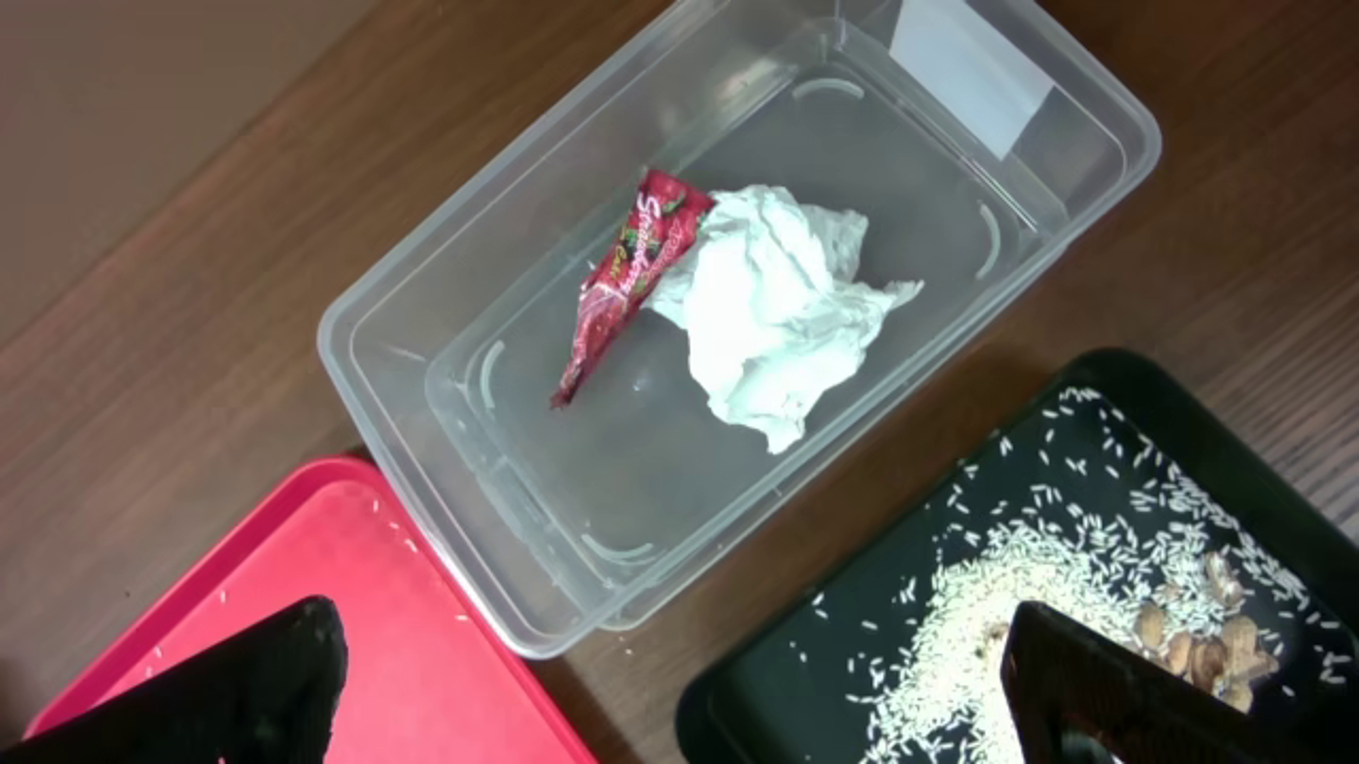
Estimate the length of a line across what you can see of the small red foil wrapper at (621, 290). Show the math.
Real size ≈ 13.4 cm
Endpoints: (556, 405), (684, 183)
Size in the image = sqrt((684 - 556)^2 + (405 - 183)^2) = 256 px
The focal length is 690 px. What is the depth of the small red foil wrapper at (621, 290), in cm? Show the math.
Depth = focal length * real size / size in the image = 690 * 13.4 / 256 = 36.1 cm
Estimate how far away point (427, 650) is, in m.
0.376
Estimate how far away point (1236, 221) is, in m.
0.340
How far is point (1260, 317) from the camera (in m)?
0.331
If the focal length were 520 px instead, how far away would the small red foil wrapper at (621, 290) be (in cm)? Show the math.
Depth = focal length * real size / size in the image = 520 * 13.4 / 256 = 27.2 cm
